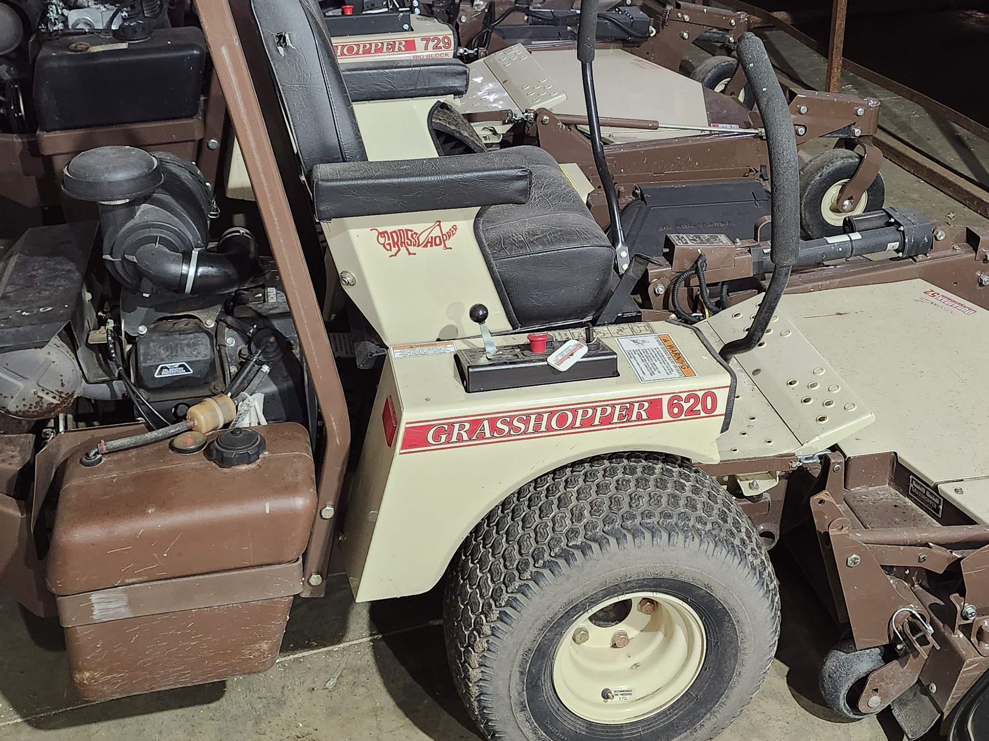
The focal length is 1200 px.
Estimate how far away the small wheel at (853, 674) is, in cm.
199.3
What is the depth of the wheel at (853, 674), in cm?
199.3
